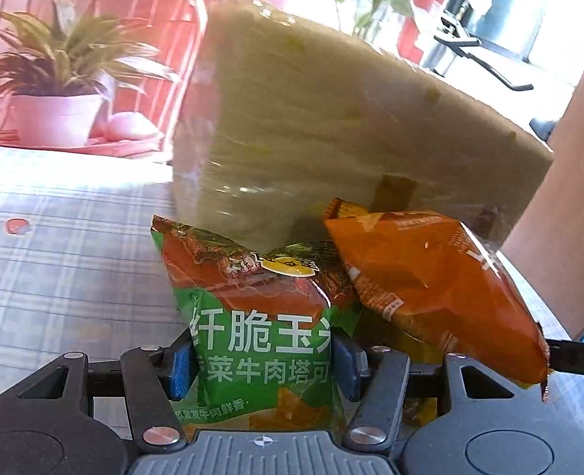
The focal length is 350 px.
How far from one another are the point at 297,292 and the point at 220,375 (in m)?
0.04

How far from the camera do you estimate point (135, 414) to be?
0.205 feet

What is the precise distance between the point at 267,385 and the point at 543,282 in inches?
26.13

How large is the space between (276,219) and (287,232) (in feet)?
0.04

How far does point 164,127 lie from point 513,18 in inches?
70.48

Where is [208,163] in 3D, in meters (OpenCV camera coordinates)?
(-0.044, -0.040, 0.181)

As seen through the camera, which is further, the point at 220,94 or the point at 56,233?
the point at 56,233

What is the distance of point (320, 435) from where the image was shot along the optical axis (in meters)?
0.06

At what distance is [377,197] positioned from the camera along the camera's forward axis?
0.712 ft

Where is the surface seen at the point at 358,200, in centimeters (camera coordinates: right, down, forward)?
(4.1, -2.3, 21.4)

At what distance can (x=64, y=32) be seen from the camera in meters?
0.33

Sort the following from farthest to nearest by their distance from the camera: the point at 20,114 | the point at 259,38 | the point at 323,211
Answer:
the point at 20,114 > the point at 323,211 > the point at 259,38

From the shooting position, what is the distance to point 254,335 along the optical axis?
4.44 inches

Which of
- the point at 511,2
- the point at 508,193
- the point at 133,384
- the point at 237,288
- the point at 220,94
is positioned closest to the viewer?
the point at 133,384

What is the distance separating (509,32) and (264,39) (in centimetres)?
186.1

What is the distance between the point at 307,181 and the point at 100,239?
0.20m

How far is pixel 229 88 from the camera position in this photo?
15.9 cm

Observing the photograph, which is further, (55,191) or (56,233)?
(55,191)

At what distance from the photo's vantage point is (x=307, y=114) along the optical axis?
0.563 ft

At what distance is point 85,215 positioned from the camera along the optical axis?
0.30 meters

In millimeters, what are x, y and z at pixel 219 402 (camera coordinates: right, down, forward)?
(-24, 57, 109)

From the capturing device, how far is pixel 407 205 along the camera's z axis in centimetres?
22.8

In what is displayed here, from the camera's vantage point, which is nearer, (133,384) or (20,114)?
(133,384)
